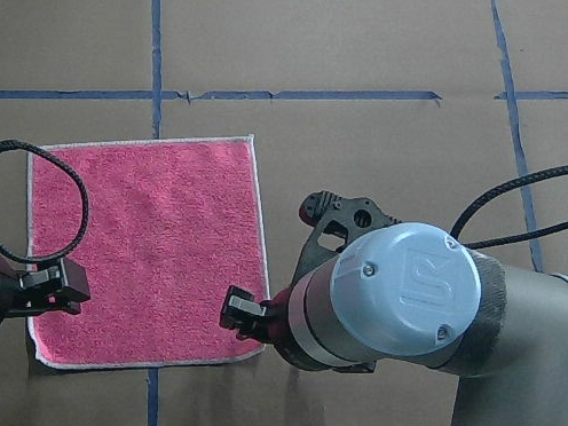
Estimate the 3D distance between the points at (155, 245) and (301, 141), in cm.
20.2
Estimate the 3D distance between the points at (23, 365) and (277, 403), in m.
0.253
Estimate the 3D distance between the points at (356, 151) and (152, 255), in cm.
25.3
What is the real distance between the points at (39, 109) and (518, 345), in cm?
57.5
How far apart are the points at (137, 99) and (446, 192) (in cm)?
35.0
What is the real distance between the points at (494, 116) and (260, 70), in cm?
26.4
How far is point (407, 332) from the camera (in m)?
0.452
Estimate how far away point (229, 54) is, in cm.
92.0
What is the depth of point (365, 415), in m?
0.783
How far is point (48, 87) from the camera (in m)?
0.899
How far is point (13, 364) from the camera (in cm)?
79.1
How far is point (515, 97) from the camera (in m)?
0.898
